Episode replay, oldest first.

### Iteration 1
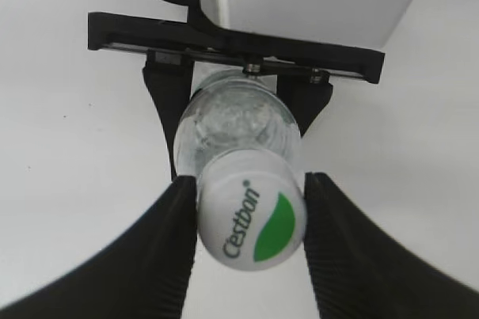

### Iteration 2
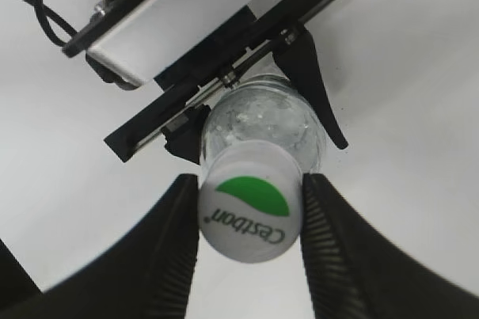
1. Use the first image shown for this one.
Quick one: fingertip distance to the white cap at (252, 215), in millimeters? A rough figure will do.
23 mm
